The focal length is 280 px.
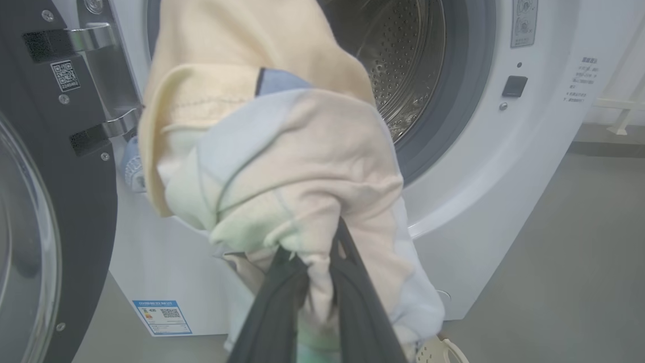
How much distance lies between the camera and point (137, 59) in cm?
26.2

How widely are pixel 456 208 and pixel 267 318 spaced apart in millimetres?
368

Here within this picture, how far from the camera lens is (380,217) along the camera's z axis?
0.115 m

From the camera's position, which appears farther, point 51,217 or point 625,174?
point 625,174

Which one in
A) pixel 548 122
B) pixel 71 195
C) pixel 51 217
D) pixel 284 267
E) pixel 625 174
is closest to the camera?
pixel 284 267

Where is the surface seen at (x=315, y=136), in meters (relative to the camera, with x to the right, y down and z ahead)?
(-0.002, -0.014, 0.090)

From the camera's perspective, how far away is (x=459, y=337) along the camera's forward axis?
1.768ft

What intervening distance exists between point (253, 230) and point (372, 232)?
0.050 metres

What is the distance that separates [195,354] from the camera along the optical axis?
487 millimetres

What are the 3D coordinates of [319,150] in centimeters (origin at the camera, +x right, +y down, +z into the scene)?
(-0.1, -1.0, 9.0)

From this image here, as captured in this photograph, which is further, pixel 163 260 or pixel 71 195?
pixel 163 260

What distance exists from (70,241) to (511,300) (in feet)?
2.583

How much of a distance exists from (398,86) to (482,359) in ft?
1.738

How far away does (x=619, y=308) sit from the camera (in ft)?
1.969

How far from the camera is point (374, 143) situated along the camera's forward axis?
4.32 inches

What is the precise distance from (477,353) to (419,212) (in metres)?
0.354

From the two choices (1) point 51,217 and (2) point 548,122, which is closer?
(1) point 51,217

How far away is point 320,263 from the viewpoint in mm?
80

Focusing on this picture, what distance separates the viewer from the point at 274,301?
67 millimetres

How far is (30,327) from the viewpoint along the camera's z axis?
0.146m

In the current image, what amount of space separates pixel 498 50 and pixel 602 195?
3.796 feet

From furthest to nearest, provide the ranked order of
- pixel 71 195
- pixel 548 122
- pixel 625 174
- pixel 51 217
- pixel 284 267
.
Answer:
pixel 625 174 > pixel 548 122 > pixel 71 195 > pixel 51 217 > pixel 284 267

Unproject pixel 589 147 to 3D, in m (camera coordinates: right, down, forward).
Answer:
(1.287, -0.163, 1.288)
